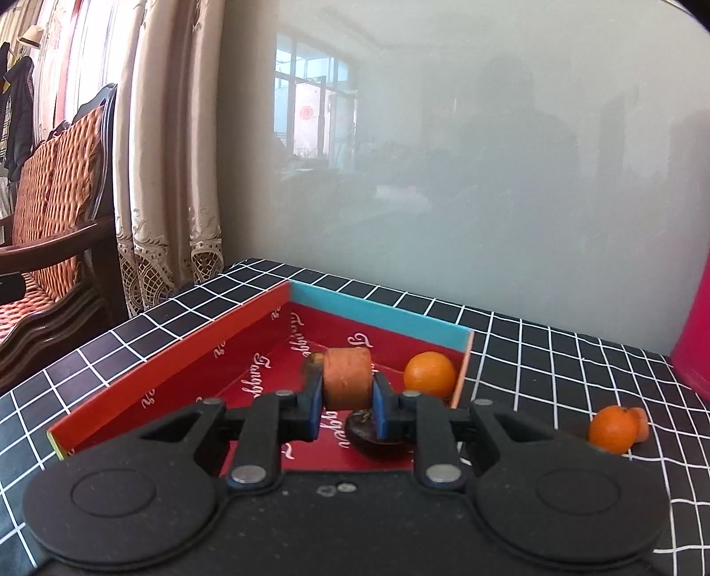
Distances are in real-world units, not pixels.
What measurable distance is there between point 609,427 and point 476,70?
427 mm

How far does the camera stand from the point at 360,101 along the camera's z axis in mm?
414

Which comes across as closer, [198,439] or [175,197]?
[198,439]

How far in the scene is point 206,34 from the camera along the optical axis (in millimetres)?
379

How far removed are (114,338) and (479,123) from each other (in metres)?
0.51

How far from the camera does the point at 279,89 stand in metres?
0.46

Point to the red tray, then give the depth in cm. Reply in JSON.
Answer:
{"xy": [178, 355], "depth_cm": 19.6}

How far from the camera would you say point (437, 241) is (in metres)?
0.44

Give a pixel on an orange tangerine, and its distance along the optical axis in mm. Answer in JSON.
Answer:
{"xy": [429, 372], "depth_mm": 233}

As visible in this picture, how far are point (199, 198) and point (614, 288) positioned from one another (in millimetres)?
663

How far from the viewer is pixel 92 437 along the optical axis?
0.441 feet

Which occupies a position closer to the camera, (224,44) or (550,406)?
(550,406)

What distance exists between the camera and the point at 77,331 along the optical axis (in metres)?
0.52

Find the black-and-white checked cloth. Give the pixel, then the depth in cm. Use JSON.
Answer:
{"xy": [555, 355], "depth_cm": 31.4}

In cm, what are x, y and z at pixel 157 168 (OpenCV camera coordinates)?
(-32.2, -22.4, 45.5)

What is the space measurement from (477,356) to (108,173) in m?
0.75

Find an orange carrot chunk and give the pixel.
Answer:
(347, 377)

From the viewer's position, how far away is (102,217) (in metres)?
0.53

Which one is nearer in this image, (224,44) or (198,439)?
(198,439)

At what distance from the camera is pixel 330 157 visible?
0.47 meters

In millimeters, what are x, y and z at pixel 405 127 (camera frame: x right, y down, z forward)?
(79, -238, 403)

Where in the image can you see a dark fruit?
(371, 437)
